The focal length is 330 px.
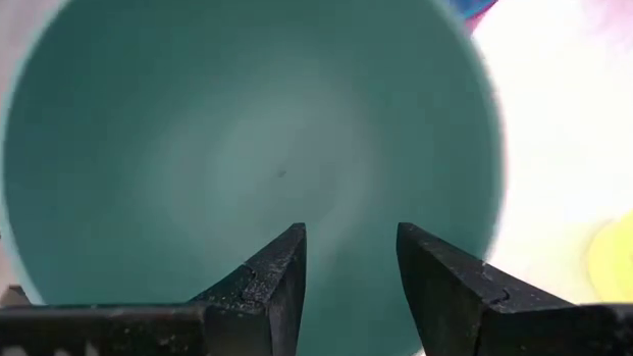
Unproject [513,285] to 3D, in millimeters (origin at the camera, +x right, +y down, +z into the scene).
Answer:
(39, 21, 64)

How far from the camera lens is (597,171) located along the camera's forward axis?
344 millimetres

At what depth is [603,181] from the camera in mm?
340

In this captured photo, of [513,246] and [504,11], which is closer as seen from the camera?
[513,246]

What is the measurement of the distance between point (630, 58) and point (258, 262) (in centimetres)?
50.9

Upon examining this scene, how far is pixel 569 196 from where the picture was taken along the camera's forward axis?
1.120 feet

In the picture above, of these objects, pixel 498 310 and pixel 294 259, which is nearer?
pixel 498 310

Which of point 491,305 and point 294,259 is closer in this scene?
point 491,305

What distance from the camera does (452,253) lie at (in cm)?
8.0

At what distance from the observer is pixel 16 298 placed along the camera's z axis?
19.9 cm

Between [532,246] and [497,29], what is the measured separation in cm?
27.5

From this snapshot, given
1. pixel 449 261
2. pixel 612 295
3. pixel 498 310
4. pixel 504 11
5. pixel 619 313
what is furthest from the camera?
pixel 504 11

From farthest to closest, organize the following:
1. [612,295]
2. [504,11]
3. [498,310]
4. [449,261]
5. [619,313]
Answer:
[504,11], [612,295], [449,261], [498,310], [619,313]

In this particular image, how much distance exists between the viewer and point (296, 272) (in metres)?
0.083

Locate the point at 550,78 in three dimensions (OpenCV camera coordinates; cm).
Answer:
(28.0, -11.9, 38.6)

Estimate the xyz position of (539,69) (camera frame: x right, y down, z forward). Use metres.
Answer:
(0.270, -0.131, 0.391)

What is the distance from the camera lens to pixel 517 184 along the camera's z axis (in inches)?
13.96

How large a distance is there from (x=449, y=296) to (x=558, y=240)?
0.341 m

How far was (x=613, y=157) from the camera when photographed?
0.346 m

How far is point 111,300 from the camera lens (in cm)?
14.7

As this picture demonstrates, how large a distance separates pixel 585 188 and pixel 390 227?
304mm

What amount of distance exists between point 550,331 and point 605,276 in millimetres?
373
